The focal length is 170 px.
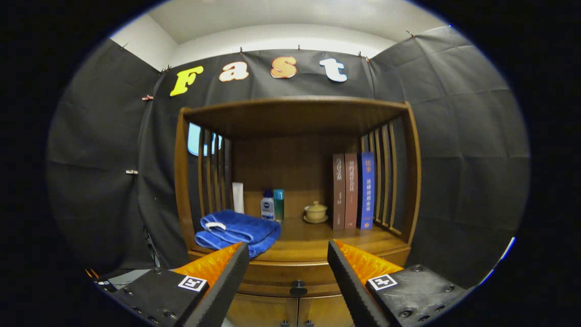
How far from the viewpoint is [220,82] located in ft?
3.368

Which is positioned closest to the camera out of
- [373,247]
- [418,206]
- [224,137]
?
[418,206]

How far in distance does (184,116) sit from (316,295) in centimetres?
57.9

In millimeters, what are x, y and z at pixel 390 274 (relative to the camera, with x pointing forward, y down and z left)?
(59, 69, -56)

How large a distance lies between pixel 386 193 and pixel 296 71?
3.621 feet

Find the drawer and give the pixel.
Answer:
[286, 274]

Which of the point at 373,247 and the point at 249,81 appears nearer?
the point at 373,247

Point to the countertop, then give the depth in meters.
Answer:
(311, 243), 0.380 meters

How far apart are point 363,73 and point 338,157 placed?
3.650 ft

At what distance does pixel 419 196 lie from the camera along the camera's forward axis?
0.921 feet

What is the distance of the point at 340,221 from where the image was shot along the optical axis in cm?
46.6

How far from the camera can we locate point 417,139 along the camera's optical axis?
11.62 inches

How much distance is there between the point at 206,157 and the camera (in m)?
0.469

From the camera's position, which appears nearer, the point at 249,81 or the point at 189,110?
the point at 189,110

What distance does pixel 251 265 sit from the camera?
11.17 inches

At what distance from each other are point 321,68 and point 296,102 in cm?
104.3

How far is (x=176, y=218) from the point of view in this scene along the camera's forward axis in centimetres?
94.4

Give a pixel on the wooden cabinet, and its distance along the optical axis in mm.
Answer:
(296,187), 642 mm

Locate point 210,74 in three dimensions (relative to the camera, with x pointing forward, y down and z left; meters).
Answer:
(1.031, -0.820, 0.621)

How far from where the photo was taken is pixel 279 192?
0.561 meters
